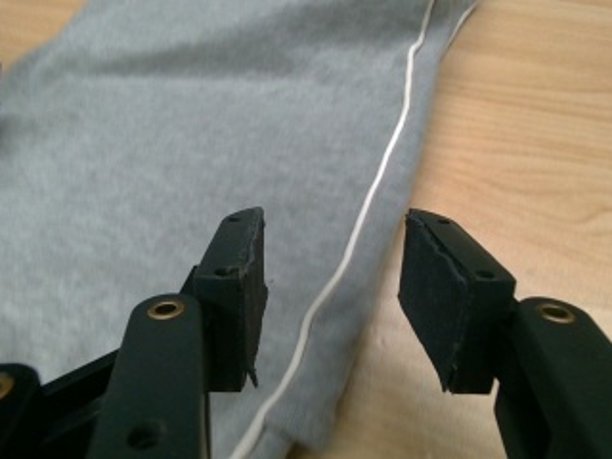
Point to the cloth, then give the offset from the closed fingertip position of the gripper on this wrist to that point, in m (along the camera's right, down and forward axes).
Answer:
(132, 144), offset (-0.084, -0.044, 0.069)

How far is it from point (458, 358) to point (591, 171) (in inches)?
4.91

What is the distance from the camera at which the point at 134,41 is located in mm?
214

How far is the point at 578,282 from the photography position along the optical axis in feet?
0.45

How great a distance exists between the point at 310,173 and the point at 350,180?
0.64 inches

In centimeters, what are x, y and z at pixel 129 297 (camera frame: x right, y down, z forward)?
(-5.5, 2.1, 12.8)

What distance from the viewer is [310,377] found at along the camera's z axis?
0.13m

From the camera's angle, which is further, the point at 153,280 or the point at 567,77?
the point at 567,77

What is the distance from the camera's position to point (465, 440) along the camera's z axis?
4.64 inches

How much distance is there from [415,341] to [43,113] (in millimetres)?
204

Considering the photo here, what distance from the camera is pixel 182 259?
0.454 ft

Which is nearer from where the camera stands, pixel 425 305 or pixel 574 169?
pixel 425 305

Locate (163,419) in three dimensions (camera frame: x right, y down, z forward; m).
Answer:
(-0.016, 0.021, 0.046)

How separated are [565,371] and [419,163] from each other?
0.12 meters

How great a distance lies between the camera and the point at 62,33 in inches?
9.25

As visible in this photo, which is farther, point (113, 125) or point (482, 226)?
point (113, 125)

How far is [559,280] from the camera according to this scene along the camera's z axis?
0.455ft

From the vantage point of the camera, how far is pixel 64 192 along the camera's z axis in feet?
0.55
